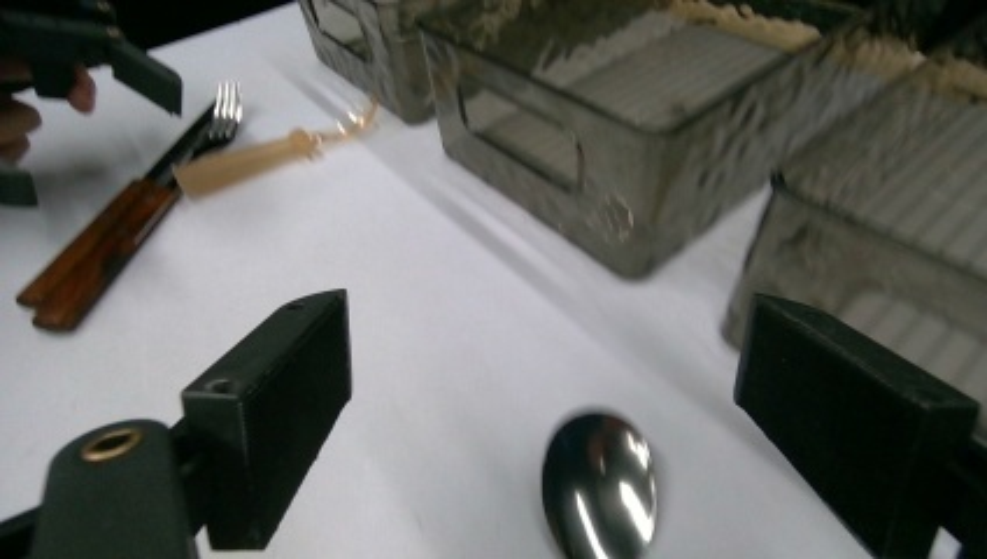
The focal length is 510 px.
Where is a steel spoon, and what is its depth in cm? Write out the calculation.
Pixel: (599, 483)
Opposite edges: (543, 485), (655, 485)
Span in pixels = 655 - 543 = 112 px
Physical span ~ 3.5 cm
Depth = focal length * physical span / span in pixels = 510 * 3.5 / 112 = 15.9 cm
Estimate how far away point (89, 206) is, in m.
0.305
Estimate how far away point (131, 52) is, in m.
0.275
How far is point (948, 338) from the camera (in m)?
0.129
